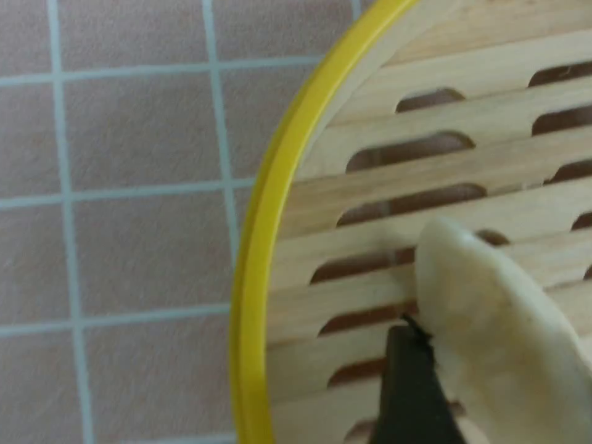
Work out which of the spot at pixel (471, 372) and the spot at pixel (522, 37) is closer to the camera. the spot at pixel (471, 372)
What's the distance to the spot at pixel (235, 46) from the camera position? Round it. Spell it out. eighteen centimetres
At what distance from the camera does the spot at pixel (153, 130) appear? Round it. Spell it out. seventeen centimetres
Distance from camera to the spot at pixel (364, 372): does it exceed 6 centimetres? yes
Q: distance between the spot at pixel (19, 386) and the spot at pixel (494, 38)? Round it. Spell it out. seventeen centimetres
